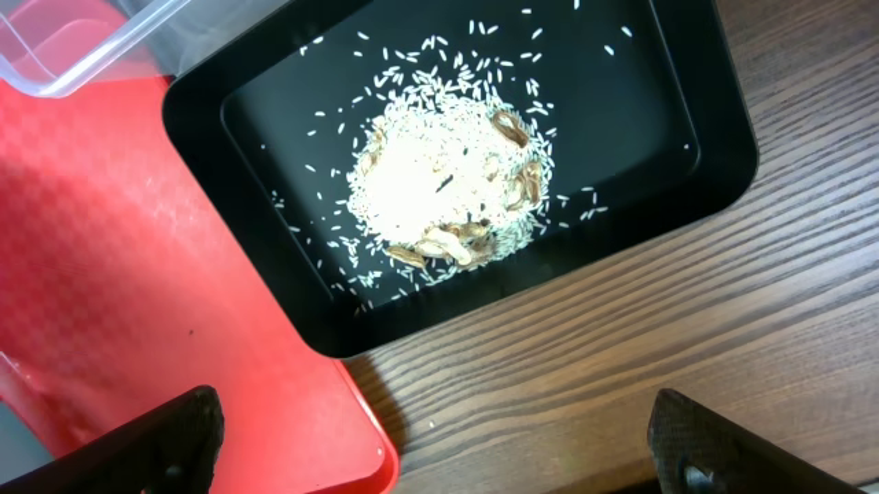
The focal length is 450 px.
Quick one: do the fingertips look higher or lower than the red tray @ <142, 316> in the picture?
Lower.
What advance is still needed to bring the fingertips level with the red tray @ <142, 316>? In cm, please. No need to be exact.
21 cm.
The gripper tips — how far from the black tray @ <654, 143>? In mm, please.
219 mm.
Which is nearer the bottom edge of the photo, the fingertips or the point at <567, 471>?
The point at <567, 471>.
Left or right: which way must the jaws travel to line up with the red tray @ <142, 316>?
Left.
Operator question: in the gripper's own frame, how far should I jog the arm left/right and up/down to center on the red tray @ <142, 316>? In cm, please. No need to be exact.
23 cm to the left, 12 cm down.
